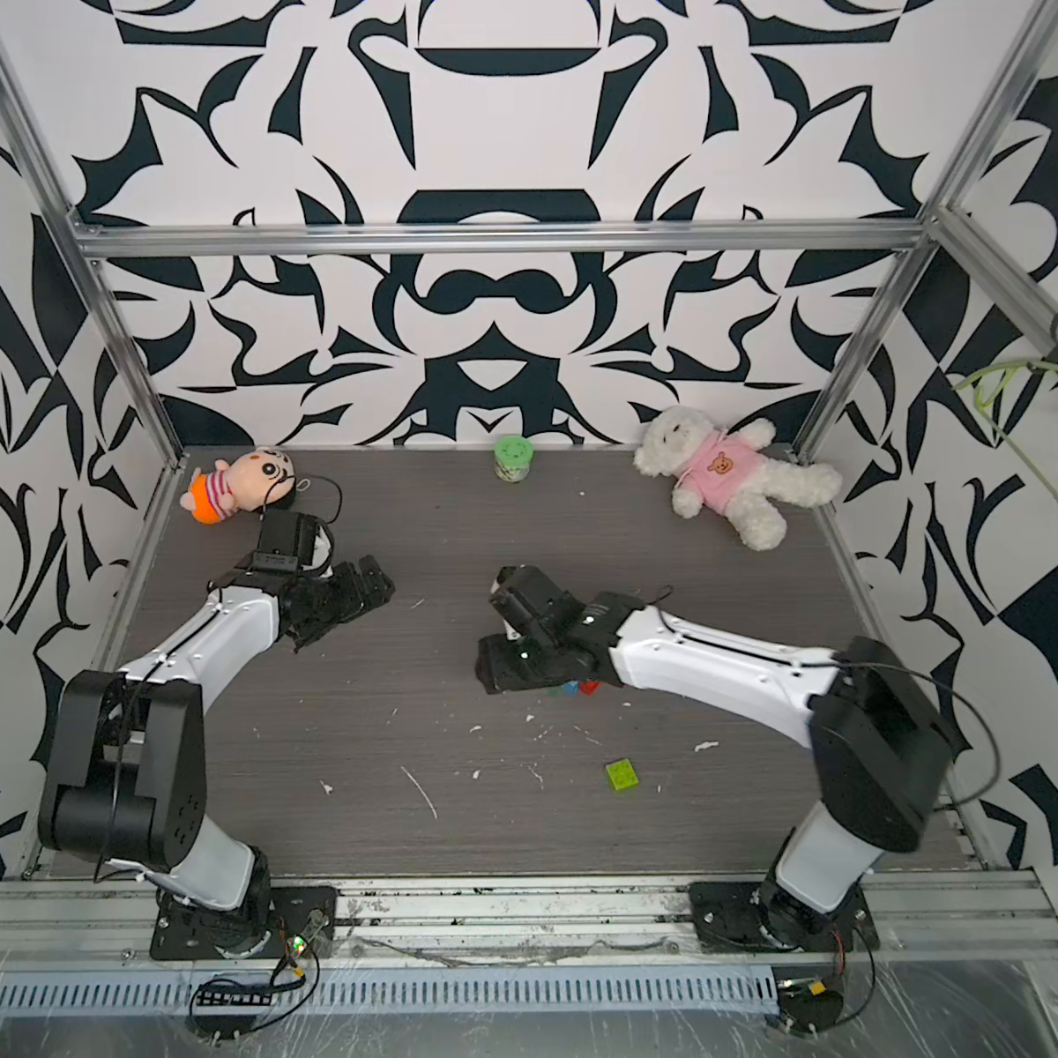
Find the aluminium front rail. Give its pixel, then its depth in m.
(945, 927), 0.751 m
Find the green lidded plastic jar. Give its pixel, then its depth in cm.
(513, 452), 115.5 cm
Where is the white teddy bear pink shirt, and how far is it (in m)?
(725, 473), 1.085 m
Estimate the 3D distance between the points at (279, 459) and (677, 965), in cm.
87.4
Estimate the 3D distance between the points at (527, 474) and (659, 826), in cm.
58.9
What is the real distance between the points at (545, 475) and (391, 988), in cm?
78.2
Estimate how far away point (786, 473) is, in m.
1.06
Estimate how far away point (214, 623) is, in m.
0.57
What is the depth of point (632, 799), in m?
0.84
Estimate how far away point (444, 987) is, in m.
0.72
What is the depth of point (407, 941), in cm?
74.5
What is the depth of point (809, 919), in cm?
65.1
